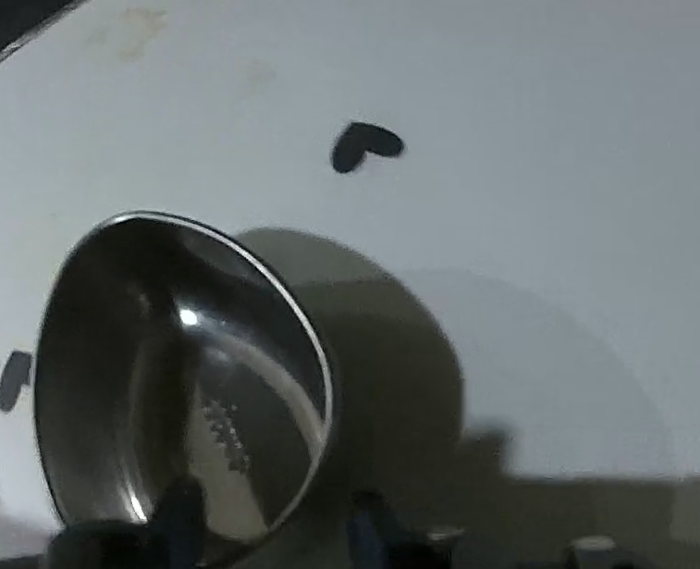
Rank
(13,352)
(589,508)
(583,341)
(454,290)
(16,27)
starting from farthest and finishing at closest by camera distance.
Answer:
(16,27) → (13,352) → (454,290) → (583,341) → (589,508)

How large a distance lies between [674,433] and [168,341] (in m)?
0.149

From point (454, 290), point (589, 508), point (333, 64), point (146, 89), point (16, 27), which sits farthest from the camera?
point (16, 27)

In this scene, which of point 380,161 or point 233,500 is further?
point 380,161

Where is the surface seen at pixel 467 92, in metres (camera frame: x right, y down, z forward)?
(0.046, -0.075, 0.257)

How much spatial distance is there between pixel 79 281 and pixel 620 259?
0.164m

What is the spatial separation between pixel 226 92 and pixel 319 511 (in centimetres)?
19.2

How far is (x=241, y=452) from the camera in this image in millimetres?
187

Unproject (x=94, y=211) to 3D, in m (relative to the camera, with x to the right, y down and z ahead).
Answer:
(-0.108, -0.033, 0.279)

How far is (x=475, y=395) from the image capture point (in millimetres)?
194

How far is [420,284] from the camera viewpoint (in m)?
0.218

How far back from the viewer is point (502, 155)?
0.237m

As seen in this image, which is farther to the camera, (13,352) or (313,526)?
(13,352)

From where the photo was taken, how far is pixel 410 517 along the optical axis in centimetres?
18.0

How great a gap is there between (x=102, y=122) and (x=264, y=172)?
106 millimetres

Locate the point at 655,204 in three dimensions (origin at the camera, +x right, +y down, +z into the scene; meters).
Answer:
(0.101, -0.028, 0.211)

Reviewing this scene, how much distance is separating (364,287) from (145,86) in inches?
6.74

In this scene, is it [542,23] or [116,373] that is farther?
[542,23]

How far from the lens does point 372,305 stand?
21.9cm

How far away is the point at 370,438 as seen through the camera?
195 millimetres

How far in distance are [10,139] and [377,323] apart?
241 mm

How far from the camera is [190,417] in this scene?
0.192 meters

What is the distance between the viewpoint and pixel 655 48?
0.247m
